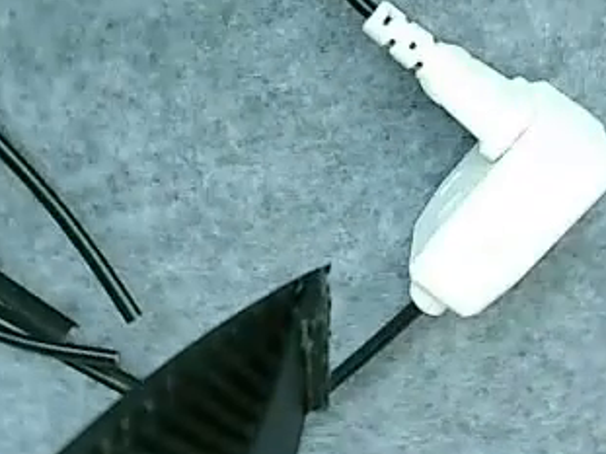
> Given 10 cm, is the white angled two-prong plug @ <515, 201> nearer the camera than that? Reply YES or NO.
NO
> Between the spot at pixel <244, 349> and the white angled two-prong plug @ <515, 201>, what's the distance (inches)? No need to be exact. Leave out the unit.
3
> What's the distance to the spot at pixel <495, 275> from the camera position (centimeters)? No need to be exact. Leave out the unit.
19
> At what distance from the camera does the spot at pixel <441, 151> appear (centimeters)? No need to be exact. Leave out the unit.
20
